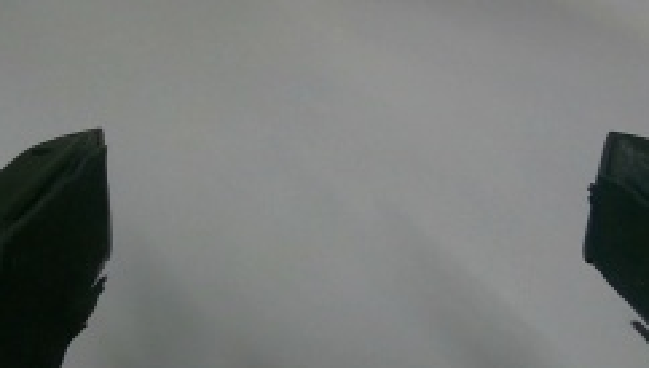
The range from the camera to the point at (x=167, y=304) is 15 cm.
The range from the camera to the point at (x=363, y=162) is 20 cm.
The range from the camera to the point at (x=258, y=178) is 18 cm.
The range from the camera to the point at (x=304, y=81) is 22 cm.
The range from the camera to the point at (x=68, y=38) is 21 cm.
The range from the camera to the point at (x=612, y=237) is 9 cm.
